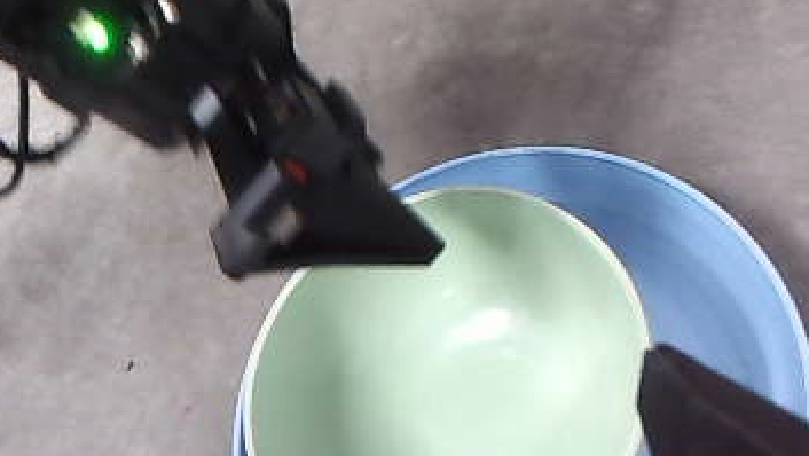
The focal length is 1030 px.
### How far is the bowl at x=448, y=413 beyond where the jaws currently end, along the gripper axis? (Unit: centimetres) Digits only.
20.3

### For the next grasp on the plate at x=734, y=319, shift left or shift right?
right

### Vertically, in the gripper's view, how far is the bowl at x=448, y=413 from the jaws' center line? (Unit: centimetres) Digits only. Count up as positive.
-15.5

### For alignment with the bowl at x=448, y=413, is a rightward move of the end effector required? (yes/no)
yes

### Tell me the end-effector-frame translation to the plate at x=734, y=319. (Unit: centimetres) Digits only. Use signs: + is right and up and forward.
[15.5, -10.8, 19.0]

